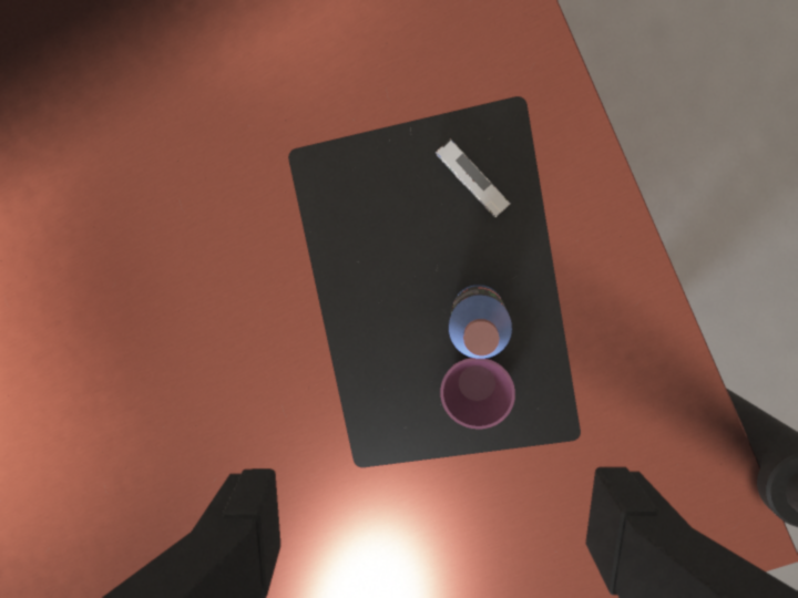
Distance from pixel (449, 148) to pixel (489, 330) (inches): 9 inches
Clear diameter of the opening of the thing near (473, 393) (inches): 3 inches
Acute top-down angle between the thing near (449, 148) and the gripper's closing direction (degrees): 47°
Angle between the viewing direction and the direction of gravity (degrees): 11°
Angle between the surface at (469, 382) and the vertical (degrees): 90°
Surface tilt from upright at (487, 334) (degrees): 90°
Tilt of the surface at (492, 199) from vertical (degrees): 90°
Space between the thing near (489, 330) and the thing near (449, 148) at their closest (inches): 3 inches
